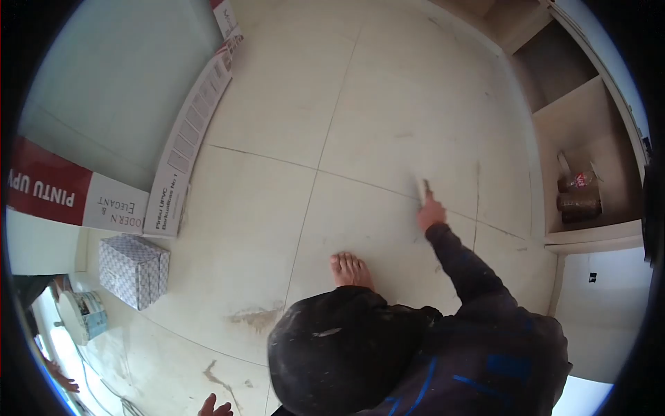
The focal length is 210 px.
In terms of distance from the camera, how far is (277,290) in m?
0.529

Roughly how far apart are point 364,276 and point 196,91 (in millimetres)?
677

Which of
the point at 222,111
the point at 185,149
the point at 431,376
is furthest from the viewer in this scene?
the point at 222,111

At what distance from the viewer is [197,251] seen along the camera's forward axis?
51.0 centimetres

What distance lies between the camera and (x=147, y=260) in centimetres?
36.4

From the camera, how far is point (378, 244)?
23.13 inches

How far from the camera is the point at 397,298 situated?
1.870 ft

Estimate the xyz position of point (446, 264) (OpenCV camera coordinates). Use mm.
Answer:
(258, 118, 430)

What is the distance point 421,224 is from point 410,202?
0.373ft

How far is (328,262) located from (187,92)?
1.934 feet

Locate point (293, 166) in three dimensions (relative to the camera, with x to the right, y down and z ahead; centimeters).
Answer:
(-11.3, -13.2, 58.5)

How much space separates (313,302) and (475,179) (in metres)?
0.784

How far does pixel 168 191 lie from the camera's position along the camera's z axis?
1.365 feet

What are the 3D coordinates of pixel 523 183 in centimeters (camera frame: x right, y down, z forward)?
(98.1, -15.1, 76.4)

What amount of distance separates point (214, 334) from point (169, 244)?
29.4 centimetres

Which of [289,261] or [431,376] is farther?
[289,261]

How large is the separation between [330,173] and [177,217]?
45.8 cm

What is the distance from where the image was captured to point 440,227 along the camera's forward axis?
46.3cm

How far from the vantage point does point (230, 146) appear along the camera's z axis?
1.847 feet

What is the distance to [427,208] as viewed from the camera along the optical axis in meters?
0.542

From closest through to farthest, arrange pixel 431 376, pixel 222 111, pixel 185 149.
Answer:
pixel 431 376 → pixel 185 149 → pixel 222 111

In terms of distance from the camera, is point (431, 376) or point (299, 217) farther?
point (299, 217)

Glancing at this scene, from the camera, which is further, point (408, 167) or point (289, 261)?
point (408, 167)
